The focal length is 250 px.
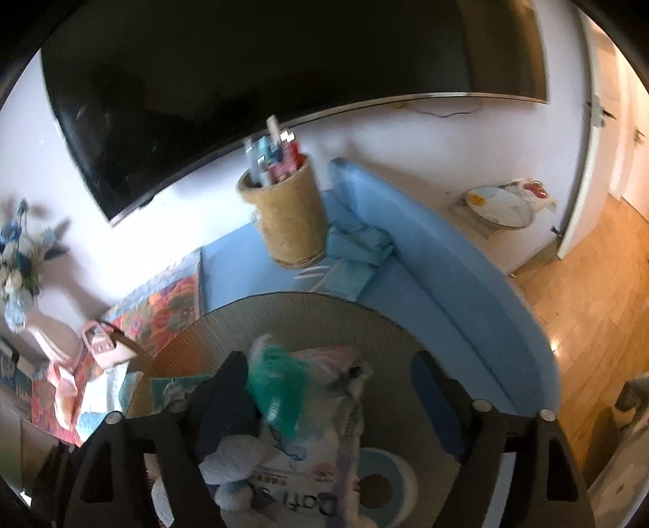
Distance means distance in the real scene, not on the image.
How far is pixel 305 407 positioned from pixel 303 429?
0.014 meters

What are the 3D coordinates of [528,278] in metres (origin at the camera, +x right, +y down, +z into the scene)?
(1.093, -0.050, 1.036)

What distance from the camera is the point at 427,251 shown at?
0.222 m

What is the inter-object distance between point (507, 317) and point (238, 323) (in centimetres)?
21.6

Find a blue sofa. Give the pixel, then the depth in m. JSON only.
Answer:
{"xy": [426, 260], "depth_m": 0.232}

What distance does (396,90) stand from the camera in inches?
10.36

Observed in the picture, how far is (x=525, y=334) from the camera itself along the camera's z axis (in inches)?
5.33

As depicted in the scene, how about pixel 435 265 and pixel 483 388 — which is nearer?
pixel 483 388

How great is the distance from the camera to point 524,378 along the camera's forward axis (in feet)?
0.460

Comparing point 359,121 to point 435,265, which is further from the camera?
point 359,121

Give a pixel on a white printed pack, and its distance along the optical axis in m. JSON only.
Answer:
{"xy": [308, 487], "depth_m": 0.111}

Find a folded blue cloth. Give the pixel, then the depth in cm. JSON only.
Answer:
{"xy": [357, 252], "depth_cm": 27.6}

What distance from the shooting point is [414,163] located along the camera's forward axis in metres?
0.478

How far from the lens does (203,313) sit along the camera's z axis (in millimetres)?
314

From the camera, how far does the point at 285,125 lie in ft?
0.846

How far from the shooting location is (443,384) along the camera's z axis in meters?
0.078

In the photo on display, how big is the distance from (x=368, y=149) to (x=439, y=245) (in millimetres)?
324

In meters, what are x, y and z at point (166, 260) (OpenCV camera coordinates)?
(-0.313, -0.052, 0.414)

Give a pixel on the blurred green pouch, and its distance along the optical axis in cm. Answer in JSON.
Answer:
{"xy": [276, 390], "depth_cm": 13.1}

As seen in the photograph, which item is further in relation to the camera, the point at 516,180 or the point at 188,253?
the point at 516,180

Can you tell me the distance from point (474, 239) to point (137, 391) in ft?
2.279

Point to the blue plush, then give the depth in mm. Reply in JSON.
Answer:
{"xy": [231, 459], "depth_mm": 111}

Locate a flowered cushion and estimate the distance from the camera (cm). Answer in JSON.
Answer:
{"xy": [162, 309], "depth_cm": 32.7}
